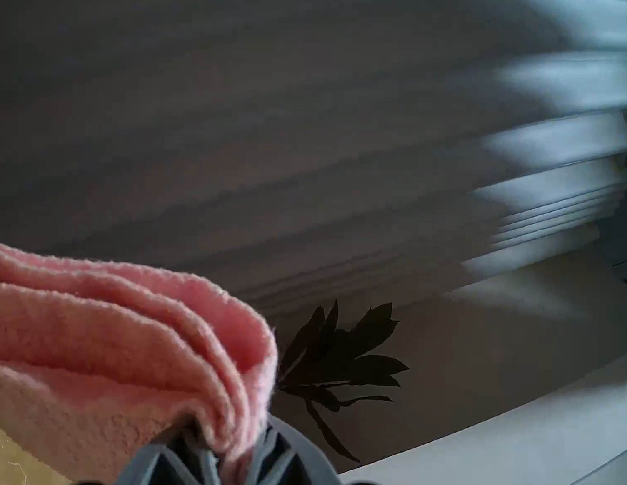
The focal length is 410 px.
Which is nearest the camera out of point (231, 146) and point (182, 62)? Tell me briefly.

Depth-wise, of point (231, 146) and point (182, 62), the nearer is point (182, 62).

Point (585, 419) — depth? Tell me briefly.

Seen from the camera, point (585, 419) lies at a depth of 938 mm.

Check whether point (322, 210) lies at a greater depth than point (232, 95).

Yes

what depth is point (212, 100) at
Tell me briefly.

The depth of point (212, 100) is 854 mm.

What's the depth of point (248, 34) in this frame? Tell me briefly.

In camera coordinates, point (248, 34) has a depth of 805 mm.

